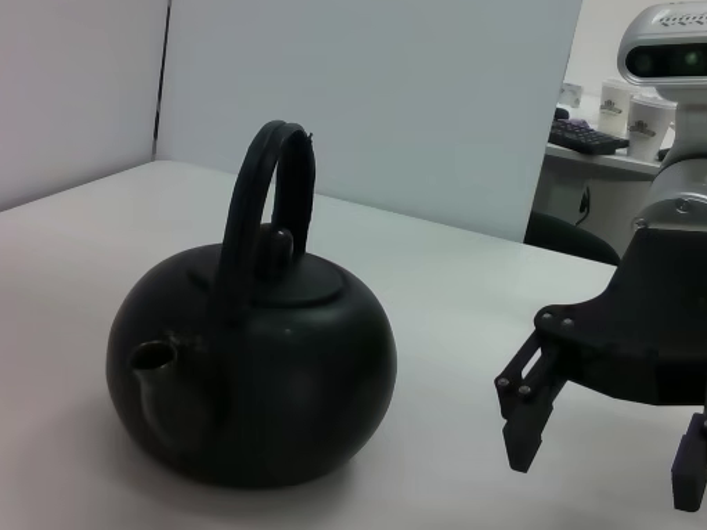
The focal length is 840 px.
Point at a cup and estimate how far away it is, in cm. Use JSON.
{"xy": [652, 114], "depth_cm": 177.0}
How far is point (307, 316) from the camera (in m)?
0.358
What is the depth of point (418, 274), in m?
0.688
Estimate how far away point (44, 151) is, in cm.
72.5
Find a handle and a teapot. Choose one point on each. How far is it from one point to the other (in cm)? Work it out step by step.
Handle: pixel (282, 145), depth ≈ 36.7 cm
Teapot: pixel (252, 350), depth ≈ 34.0 cm
Difference in the image plane ≈ 8.5 cm
Depth difference = 36.7 − 34.0 = 2.7 cm
Straight-line distance = √(difference in the image plane² + depth difference²) = √(8.5² + 2.7²) = 8.9 cm
